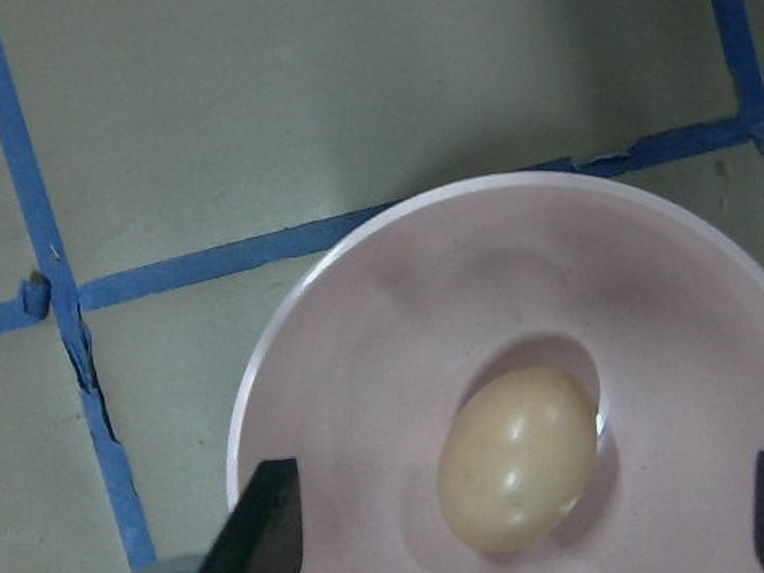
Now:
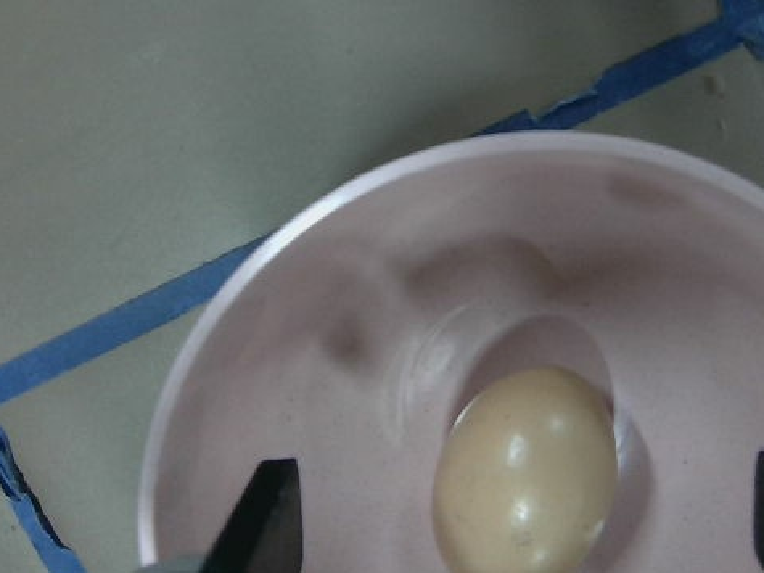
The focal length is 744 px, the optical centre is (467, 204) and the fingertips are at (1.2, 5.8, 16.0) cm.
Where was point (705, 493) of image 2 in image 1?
[657, 494]
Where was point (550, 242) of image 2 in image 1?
[570, 266]
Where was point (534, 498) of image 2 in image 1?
[527, 470]
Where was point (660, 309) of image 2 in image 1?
[648, 338]
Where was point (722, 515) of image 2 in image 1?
[669, 514]
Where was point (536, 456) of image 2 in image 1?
[534, 437]
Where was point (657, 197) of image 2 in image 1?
[665, 245]
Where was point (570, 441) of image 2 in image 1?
[562, 430]
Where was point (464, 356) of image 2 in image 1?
[483, 348]
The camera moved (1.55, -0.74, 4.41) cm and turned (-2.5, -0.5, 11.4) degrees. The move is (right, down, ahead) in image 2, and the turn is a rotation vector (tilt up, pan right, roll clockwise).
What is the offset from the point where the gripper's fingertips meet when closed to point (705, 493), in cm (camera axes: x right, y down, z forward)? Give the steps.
Match in image 1: (657, 494)
Lens distortion: small
With the camera's turn undone = (657, 494) rotated by (2.5, 0.5, -11.4) degrees = (711, 415)
Disparity in y = 415 - 493 = -78 px
Pixels from centre = 415 - 204 = 211 px
Depth = (focal length * move down - pixels from centre * move ahead) / disparity = (744 * (-0.74) - 211 * 4.41) / (-78) = (-550.56 - 930.51) / (-78) = -1481.07 / (-78) = 19.0 cm
Right of the camera = (x - centre x) * depth / focal length = (705 - 467) * 19.0 / 744 = 6.1 cm
Down from the camera = (y - centre y) * depth / focal length = (493 - 204) * 19.0 / 744 = 7.4 cm
From the fingertips = (right, down, depth) - fingertips = (6.1, 7.4, 19.0) - (1.2, 5.8, 16.0) = (4.9, 1.6, 3.0) cm
Between the fingers? no
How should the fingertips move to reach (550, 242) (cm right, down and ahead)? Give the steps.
Match in image 1: (570, 266)
Lens distortion: small
With the camera's turn undone = (570, 266) rotated by (2.5, 0.5, -11.4) degrees = (583, 211)
Disparity in x = 583 - 550 = 33 px
Pixels from centre = 583 - 467 = 116 px
Depth = (focal length * move right - pixels from centre * move ahead) / disparity = (744 * 1.55 - 116 * 4.41) / 33 = (1153.2 - 511.56) / 33 = 641.64 / 33 = 19.4 cm
Right of the camera = (x - centre x) * depth / focal length = (550 - 467) * 19.4 / 744 = 2.2 cm
Down from the camera = (y - centre y) * depth / focal length = (242 - 204) * 19.4 / 744 = 1.0 cm
From the fingertips = (right, down, depth) - fingertips = (2.2, 1.0, 19.4) - (1.2, 5.8, 16.0) = (1.0, -4.8, 3.4) cm
Between the fingers? no
